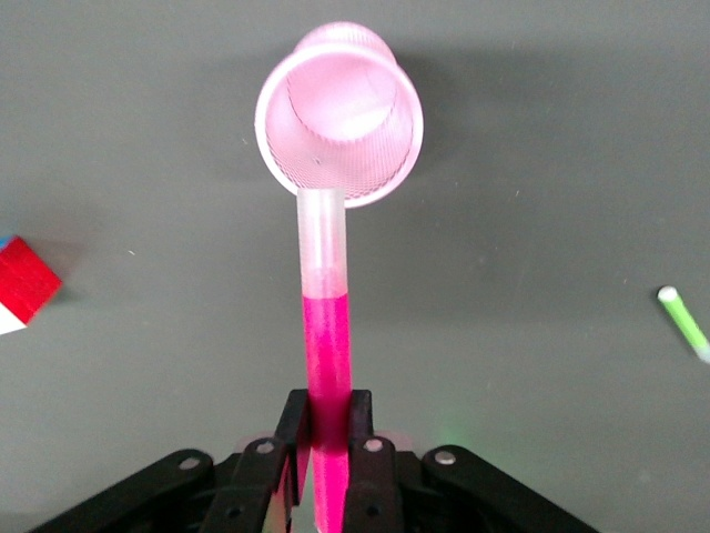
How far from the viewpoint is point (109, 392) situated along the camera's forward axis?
1.677 ft

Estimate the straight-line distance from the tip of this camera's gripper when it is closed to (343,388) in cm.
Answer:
3.0

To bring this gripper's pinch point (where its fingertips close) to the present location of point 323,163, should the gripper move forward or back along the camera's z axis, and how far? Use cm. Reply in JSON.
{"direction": "forward", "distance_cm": 13.1}

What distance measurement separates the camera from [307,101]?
0.311 meters

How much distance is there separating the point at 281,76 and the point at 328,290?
0.131 metres

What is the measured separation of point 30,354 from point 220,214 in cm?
29.9

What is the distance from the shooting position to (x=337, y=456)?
148mm

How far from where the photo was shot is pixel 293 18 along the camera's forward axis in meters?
0.284

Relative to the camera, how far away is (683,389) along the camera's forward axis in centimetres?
51.8

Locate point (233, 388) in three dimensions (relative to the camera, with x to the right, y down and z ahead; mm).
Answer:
(-148, 138, 508)

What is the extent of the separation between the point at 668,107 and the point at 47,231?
0.520m

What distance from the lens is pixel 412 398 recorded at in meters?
0.523

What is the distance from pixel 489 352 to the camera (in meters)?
0.477

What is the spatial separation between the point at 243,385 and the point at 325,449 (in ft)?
1.265

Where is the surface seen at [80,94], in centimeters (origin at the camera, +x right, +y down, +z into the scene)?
(-20.3, -12.9, 31.1)

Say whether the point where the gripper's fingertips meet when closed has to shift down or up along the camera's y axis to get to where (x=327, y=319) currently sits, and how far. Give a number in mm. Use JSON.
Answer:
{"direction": "up", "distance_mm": 47}

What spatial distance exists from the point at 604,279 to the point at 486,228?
5.46 inches

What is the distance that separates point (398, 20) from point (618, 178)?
220 millimetres

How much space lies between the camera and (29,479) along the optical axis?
24.79 inches

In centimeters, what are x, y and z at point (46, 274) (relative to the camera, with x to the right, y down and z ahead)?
(-29.1, 0.3, 39.7)

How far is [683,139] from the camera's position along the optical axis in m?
0.335

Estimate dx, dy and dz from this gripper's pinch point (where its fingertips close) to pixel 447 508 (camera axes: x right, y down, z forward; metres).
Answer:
(0.032, -0.004, -0.059)

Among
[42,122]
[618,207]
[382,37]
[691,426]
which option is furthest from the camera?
[691,426]

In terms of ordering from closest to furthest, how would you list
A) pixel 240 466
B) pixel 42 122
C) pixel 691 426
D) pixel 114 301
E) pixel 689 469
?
1. pixel 240 466
2. pixel 42 122
3. pixel 114 301
4. pixel 691 426
5. pixel 689 469

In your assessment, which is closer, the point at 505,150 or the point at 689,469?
the point at 505,150

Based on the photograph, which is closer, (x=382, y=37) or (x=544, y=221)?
(x=382, y=37)

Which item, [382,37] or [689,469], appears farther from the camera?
[689,469]
